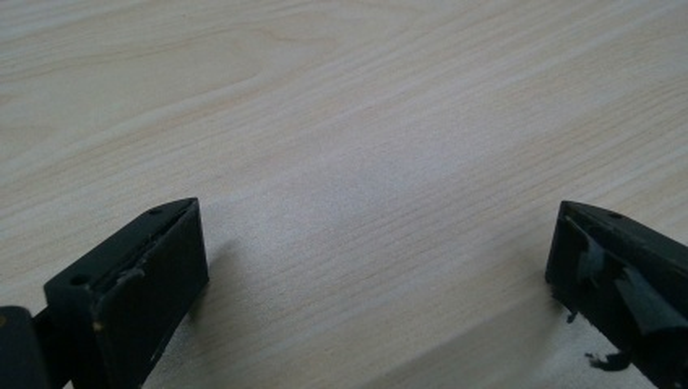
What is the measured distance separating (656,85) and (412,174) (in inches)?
3.84

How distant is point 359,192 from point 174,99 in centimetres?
7.5

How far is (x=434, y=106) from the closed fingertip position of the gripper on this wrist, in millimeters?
45

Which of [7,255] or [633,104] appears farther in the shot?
[633,104]

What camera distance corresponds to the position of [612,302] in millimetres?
67

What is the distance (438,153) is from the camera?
11.4 cm

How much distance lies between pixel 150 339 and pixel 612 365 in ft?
0.348

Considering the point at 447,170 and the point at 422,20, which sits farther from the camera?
the point at 422,20

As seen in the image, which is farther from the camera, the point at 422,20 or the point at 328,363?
the point at 422,20

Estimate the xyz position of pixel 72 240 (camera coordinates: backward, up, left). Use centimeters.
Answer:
(-10.3, -1.3, 8.0)

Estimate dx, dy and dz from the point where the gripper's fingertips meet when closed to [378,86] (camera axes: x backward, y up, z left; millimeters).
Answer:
(-13, 46, -3)

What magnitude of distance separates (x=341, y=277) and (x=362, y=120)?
2.13 inches

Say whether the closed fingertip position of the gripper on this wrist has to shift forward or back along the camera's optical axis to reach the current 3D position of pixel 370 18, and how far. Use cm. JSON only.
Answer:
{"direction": "forward", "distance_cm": 2.9}

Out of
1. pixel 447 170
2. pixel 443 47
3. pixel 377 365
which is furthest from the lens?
pixel 443 47

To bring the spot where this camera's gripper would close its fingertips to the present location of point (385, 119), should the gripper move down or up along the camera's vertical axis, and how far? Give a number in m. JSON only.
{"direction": "up", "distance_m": 0.033}

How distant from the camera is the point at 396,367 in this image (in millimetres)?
87

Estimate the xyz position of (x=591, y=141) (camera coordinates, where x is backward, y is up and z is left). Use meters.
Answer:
(-0.116, 0.018, -0.082)

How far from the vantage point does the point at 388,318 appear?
0.092 meters

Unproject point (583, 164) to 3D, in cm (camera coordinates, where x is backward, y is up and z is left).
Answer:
(-11.2, 1.0, -7.7)

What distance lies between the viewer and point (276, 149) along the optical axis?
116 mm

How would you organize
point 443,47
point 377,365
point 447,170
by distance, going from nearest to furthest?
point 377,365 < point 447,170 < point 443,47

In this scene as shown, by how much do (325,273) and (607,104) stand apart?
11.4 cm

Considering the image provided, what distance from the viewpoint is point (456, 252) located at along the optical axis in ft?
0.328

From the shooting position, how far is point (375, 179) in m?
0.110

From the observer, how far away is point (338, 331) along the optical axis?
0.299ft

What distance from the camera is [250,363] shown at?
0.088 m

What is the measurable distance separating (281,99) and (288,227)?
0.159ft
